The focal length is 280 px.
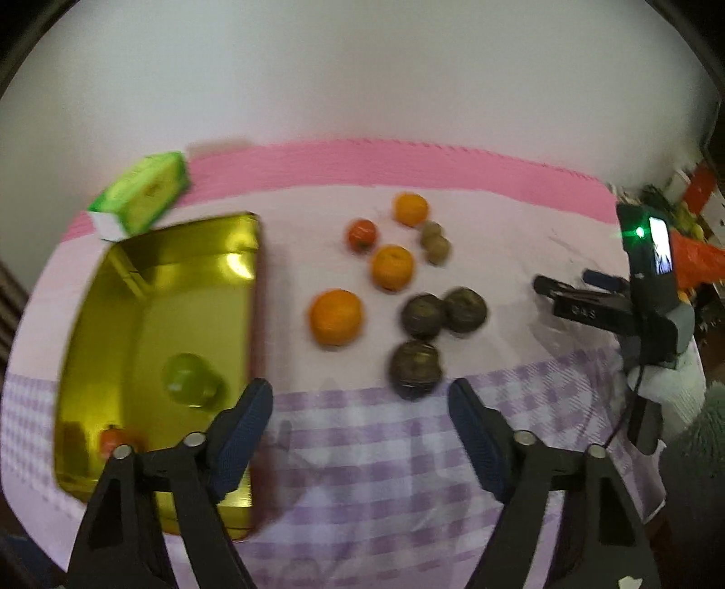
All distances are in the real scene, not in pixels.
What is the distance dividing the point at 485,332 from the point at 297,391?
0.16 meters

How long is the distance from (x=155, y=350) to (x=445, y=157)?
0.46 metres

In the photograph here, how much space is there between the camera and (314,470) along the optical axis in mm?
153

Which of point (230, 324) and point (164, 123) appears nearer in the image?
point (230, 324)

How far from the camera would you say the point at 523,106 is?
34.5cm

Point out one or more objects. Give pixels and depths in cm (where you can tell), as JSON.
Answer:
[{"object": "small red fruit", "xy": [362, 234], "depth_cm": 24.1}, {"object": "green box", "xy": [140, 197], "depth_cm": 23.7}, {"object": "gold tin", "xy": [90, 363]}, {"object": "green fruit", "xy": [187, 378], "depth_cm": 14.9}, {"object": "tabletop", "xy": [363, 476], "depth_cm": 15.3}]

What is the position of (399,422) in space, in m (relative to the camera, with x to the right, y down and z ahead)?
(0.025, 0.077, 0.175)

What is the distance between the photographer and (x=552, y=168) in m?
0.43

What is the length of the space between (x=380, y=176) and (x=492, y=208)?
0.504 feet

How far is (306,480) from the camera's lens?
0.15 metres

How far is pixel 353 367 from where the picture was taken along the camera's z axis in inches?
7.70

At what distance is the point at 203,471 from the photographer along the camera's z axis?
60 millimetres

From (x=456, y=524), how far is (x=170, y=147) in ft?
2.00

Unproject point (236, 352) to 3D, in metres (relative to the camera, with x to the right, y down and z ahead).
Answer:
(-0.094, 0.033, 0.194)

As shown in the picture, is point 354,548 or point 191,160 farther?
point 191,160

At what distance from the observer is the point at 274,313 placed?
0.710 ft

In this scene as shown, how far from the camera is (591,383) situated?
192 mm

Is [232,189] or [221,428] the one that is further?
[232,189]
